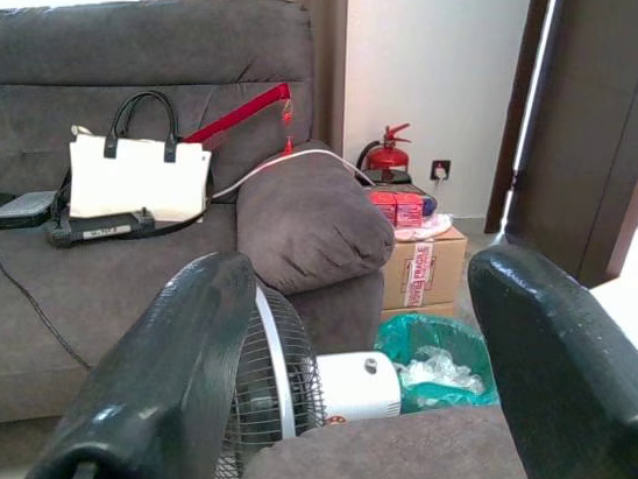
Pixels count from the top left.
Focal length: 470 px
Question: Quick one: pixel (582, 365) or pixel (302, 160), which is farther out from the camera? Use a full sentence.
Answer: Of pixel (302, 160) and pixel (582, 365), the more distant from the viewpoint is pixel (302, 160).

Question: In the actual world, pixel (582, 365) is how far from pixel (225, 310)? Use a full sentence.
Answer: From pixel (582, 365) to pixel (225, 310) it is 54 millimetres.

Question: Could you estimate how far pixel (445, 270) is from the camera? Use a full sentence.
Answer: Pixel (445, 270) appears at a camera distance of 1108 millimetres.

